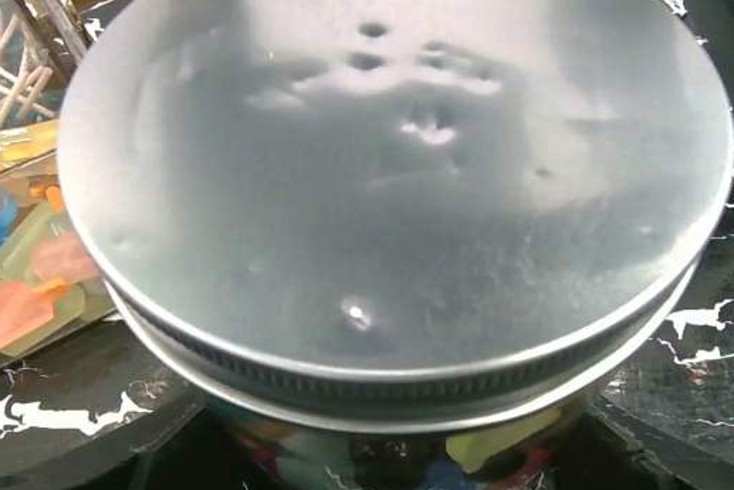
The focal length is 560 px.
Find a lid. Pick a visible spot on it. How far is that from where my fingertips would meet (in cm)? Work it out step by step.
Where the fingertips would meet: pixel (406, 392), depth ~ 14.9 cm
Lid: pixel (362, 186), depth ~ 6.0 cm
Ahead = object depth - fingertip depth = 6.0 - 14.9 = -8.9 cm
Right of the fingertips ~ -0.4 cm
Down from the fingertips ~ -3.4 cm
Distance = sqrt(ahead**2 + right**2 + down**2) = sqrt((-8.9)**2 + (-0.4)**2 + (-3.4)**2) = 9.5 cm
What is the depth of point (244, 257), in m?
0.055
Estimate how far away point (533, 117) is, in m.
0.065
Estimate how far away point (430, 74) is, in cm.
6.9
